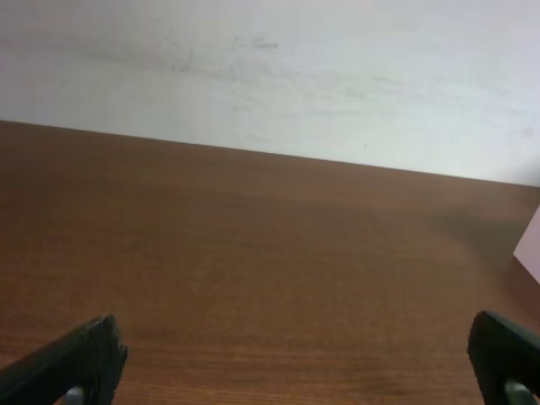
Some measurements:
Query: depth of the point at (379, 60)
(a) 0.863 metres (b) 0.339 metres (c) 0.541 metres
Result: c
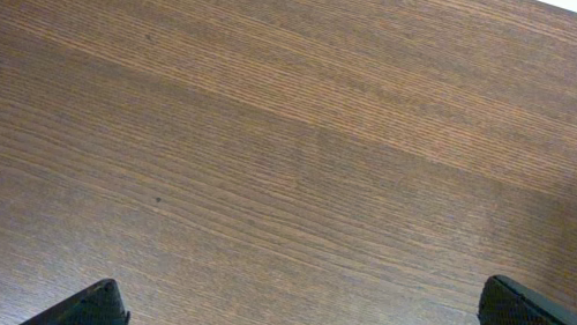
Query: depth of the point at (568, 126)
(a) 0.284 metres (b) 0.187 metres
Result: a
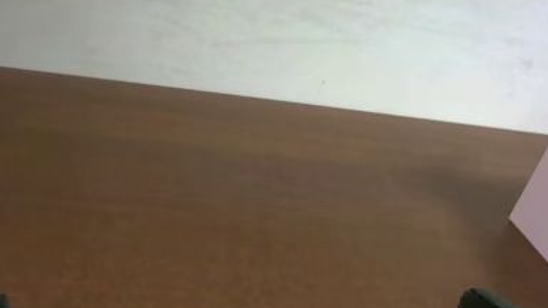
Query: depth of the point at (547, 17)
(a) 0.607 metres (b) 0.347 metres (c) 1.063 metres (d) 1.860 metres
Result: a
